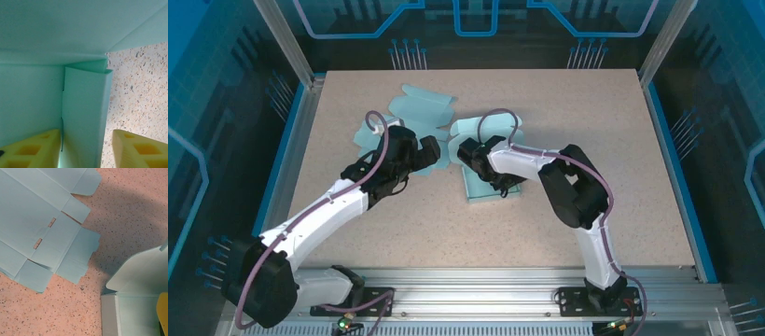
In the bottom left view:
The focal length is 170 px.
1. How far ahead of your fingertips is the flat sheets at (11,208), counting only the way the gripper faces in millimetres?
188
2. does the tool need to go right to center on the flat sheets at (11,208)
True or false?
False
